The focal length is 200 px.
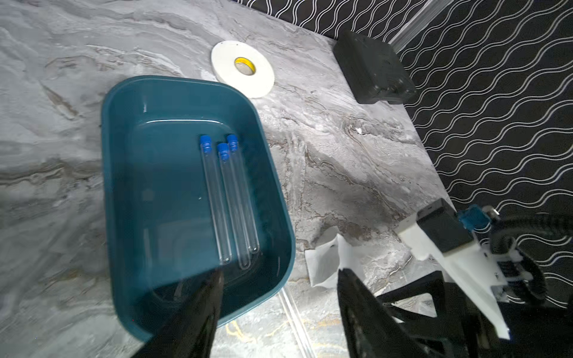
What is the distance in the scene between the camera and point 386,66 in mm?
573

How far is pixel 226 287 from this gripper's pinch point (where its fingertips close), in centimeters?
17.2

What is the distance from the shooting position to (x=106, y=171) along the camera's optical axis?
17.1 centimetres

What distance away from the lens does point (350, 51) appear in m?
0.538

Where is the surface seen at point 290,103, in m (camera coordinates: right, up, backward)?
(0.019, 0.129, -0.416)

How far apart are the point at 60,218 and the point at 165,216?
0.089 m

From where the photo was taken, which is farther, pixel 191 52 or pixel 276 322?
pixel 191 52

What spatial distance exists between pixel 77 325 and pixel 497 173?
2.756 ft

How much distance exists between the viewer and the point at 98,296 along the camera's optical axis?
186 millimetres

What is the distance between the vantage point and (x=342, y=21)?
0.614 metres

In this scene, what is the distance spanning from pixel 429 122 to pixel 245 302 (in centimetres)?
75.8

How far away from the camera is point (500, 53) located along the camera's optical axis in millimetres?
516

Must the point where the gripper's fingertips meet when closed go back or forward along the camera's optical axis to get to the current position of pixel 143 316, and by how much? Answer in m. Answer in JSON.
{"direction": "forward", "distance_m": 0.074}

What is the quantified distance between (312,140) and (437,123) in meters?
0.510

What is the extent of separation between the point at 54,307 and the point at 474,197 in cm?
85.1

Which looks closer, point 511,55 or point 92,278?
point 92,278

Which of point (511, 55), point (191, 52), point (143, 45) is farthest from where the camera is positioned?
point (511, 55)

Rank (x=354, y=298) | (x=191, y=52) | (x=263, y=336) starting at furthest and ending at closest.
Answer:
1. (x=191, y=52)
2. (x=263, y=336)
3. (x=354, y=298)

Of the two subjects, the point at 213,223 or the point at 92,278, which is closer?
the point at 92,278

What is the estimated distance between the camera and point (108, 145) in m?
0.178

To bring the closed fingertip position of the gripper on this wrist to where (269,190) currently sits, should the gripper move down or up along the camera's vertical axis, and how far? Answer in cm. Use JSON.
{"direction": "up", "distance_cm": 2.6}

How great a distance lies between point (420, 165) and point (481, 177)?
15.6 centimetres

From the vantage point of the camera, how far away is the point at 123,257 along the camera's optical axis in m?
0.169

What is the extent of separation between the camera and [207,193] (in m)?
0.264

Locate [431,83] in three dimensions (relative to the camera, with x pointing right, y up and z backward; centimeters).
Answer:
(49.2, 26.6, -65.5)

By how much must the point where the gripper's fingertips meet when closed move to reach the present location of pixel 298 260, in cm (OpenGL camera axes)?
(2.4, -7.5, -19.9)

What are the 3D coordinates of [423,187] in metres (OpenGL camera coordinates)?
(0.387, -0.045, -0.545)
